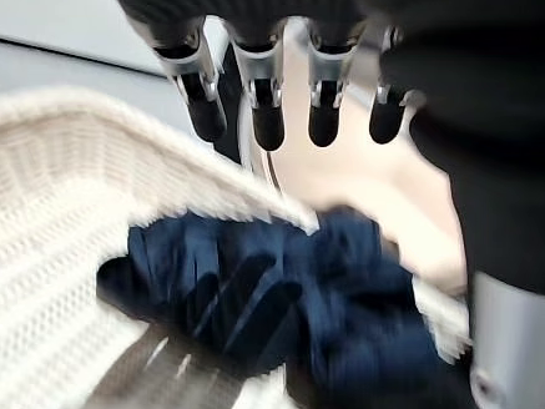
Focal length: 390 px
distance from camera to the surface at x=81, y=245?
27.5 cm
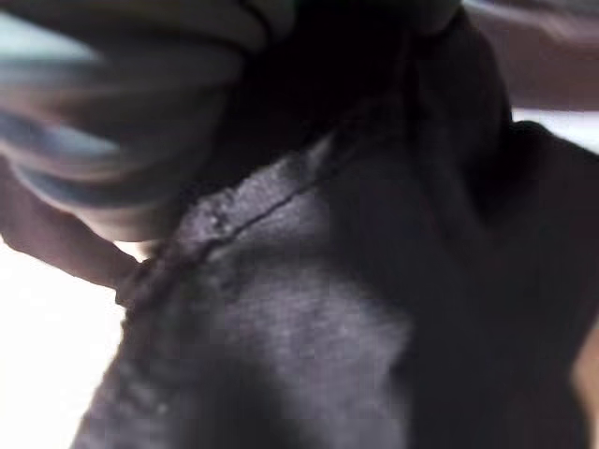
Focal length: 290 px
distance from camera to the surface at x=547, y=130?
8.1 cm
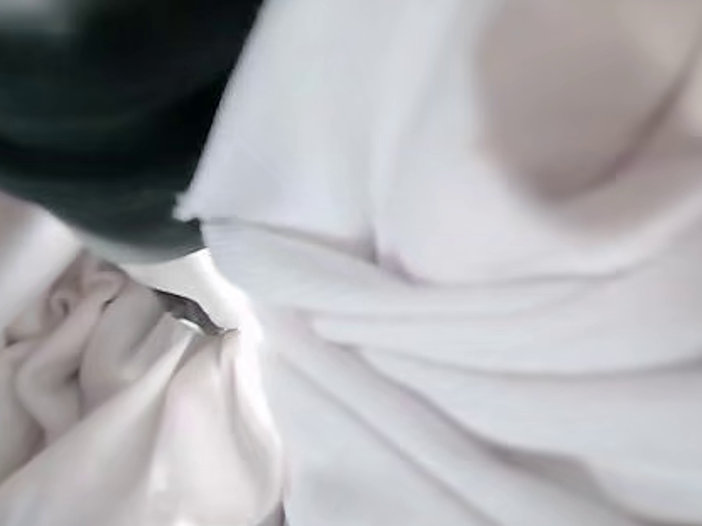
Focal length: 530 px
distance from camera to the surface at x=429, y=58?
5.9 cm
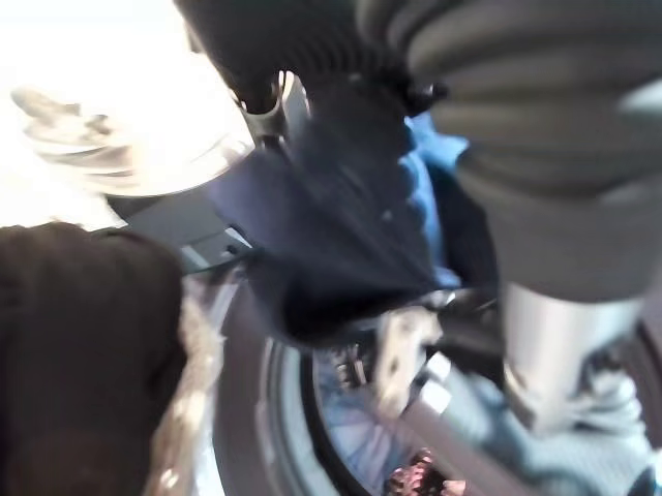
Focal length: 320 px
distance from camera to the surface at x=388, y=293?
10.0 cm
